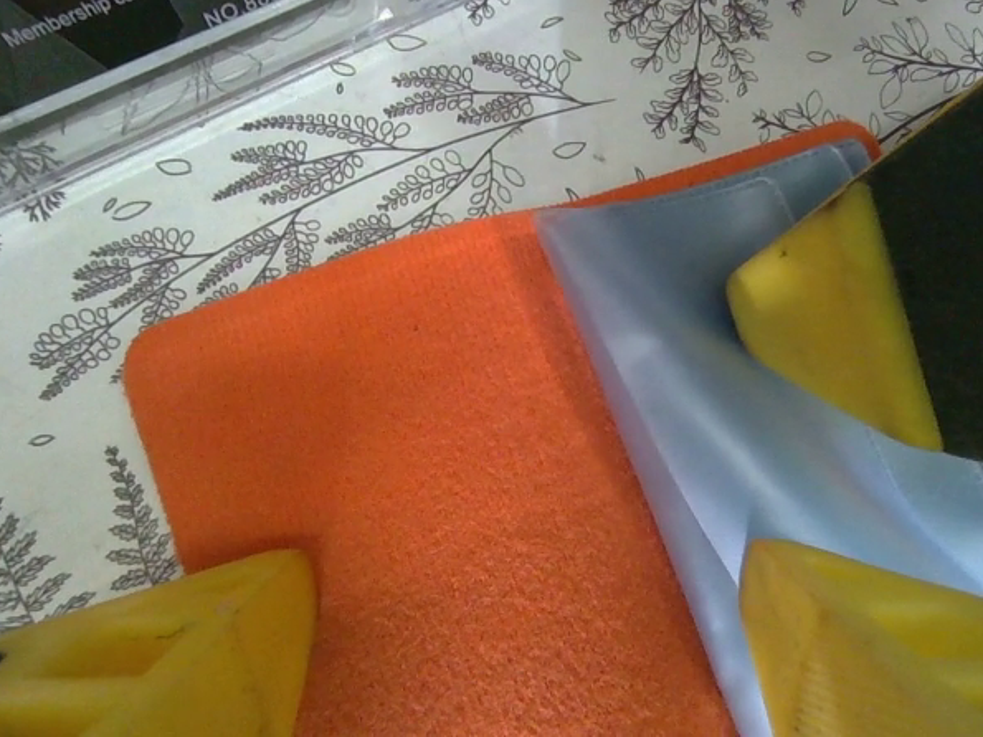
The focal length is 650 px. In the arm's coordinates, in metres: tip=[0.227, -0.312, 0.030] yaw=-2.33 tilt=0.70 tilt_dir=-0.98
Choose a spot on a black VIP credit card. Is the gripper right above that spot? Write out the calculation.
Black VIP credit card: pixel (78, 17)
Going straight down, the gripper lands at: (520, 571)
Offset right in the image ≈ -0.070 m
Offset up in the image ≈ 0.082 m
Image right, in the arm's axes = (cos(yaw), sin(yaw)) = (cos(-2.33), sin(-2.33)) = (-0.688, -0.725)
Image up, in the arm's axes = (-sin(yaw), cos(yaw)) = (0.725, -0.688)
Move = offset right * image right + offset up * image up = -0.070 * (-0.688, -0.725) + 0.082 * (0.725, -0.688) = (0.108, -0.006) m
New position = tip + move = (0.227, -0.312) + (0.108, -0.006) = (0.335, -0.318) m
Distance to move = sqrt(0.108^2 + (-0.006)^2) = 0.108 m
Lined up (within 0.02 m)? 0.108 >= 0.02, so no
